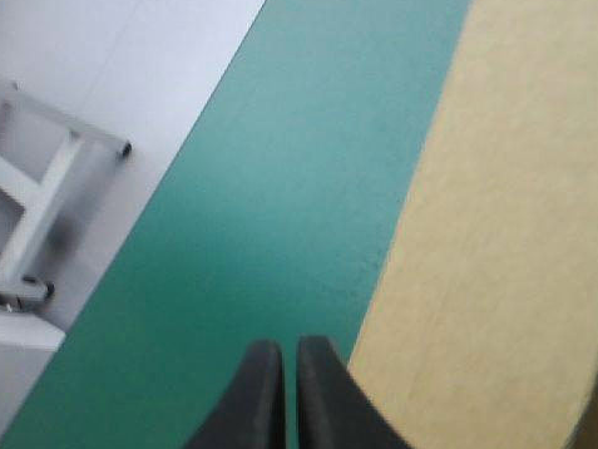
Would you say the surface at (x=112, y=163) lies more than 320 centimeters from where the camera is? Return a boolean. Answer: False
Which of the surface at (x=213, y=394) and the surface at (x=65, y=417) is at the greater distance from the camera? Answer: The surface at (x=65, y=417).
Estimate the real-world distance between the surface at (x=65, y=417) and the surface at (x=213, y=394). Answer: 19.9 centimeters.
